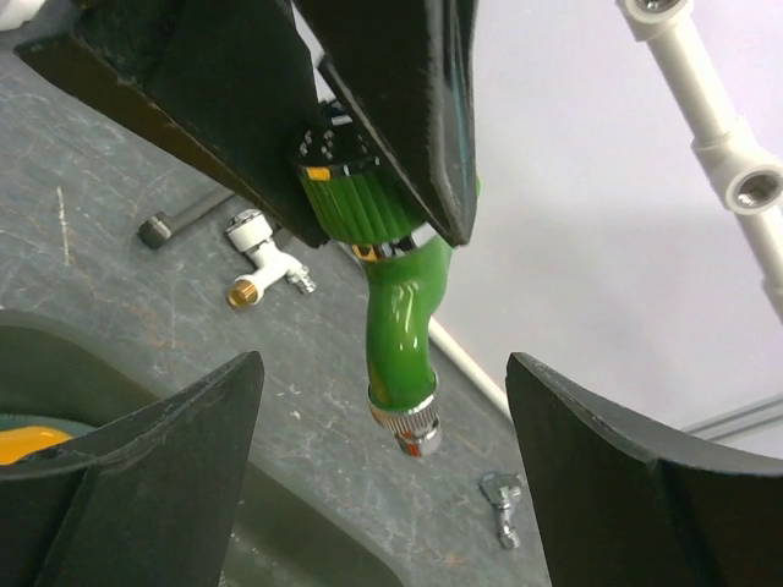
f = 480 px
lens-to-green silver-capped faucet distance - 113 millimeters
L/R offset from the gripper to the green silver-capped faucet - 5 millimeters to the left
